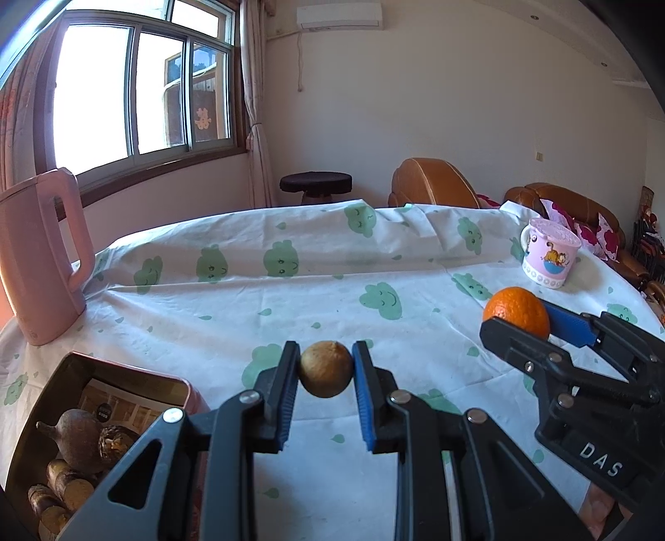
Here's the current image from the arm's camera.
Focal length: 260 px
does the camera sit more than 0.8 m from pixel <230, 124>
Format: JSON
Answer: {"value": true}
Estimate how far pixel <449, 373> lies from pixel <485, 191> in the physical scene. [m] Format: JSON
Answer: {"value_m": 2.58}
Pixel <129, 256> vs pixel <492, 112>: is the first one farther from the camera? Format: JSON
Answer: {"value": false}
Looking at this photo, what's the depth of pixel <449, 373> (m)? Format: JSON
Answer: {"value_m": 0.18}
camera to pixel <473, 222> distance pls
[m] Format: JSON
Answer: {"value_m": 0.35}
